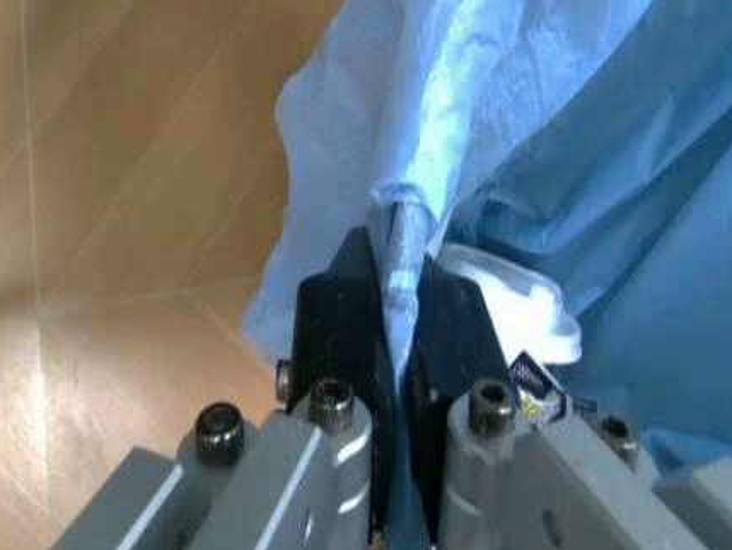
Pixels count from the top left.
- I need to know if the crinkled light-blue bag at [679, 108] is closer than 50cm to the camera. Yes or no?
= yes
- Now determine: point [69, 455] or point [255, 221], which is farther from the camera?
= point [255, 221]
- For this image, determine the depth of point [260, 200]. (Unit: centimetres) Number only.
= 84.0
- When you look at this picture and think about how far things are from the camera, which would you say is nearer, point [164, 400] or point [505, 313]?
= point [505, 313]
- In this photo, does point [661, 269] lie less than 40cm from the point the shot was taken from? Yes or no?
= yes
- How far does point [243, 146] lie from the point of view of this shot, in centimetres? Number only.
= 84.7
